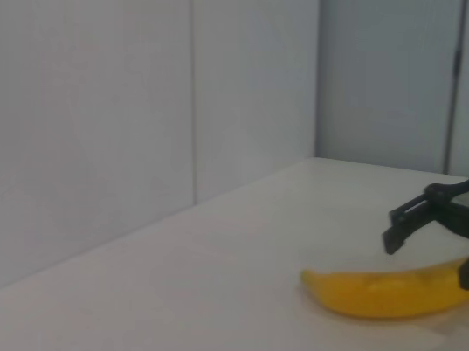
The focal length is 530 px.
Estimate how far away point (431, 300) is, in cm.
46.0
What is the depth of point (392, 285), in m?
0.46
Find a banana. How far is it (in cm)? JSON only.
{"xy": [378, 295], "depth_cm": 45.4}
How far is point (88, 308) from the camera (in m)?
0.47
